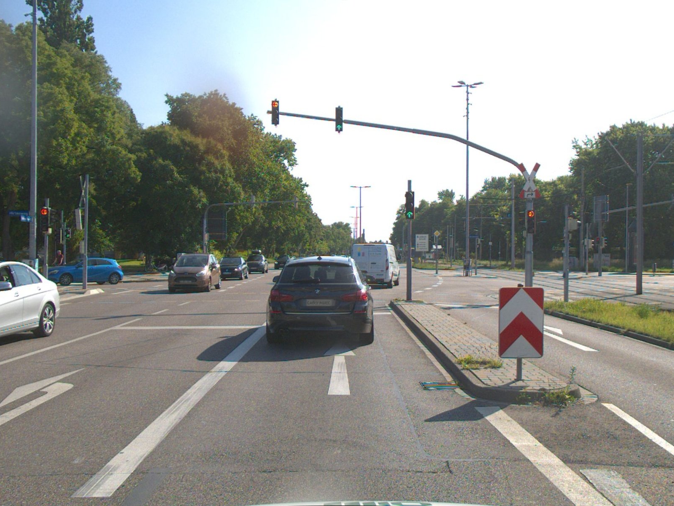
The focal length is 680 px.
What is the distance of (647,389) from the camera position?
25.6 ft

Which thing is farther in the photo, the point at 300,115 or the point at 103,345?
the point at 300,115

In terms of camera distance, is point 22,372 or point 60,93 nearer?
point 22,372

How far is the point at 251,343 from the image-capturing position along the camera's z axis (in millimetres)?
11846

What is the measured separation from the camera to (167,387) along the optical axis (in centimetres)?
790

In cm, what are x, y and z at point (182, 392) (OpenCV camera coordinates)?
(-172, 148, 759)

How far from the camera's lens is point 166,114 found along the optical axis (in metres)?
65.1

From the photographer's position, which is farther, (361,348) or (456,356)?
(361,348)

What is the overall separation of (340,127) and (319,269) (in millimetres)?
14275

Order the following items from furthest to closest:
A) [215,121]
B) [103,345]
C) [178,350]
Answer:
[215,121]
[103,345]
[178,350]

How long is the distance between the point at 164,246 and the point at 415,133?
125 feet

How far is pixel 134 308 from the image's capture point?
66.7 ft

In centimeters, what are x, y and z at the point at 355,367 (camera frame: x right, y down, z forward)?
(25, 148, 928)

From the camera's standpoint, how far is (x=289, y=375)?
8618 millimetres

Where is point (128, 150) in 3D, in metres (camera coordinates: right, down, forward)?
(-16.49, -7.72, 53.93)

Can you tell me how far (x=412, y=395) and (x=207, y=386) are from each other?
235 centimetres

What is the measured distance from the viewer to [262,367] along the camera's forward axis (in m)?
9.34

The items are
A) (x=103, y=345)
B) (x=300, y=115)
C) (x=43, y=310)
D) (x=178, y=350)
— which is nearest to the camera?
(x=178, y=350)

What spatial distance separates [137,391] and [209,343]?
13.7ft

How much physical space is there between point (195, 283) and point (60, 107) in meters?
23.1

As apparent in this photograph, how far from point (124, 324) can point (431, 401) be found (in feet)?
33.9

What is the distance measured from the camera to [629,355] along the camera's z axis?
10.7 meters

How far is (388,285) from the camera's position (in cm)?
3100
